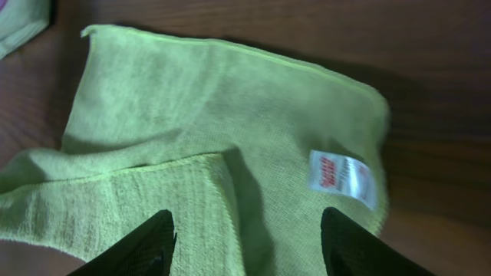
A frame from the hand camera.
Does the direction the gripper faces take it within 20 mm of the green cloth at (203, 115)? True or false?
false

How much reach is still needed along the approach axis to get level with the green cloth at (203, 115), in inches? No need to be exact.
4

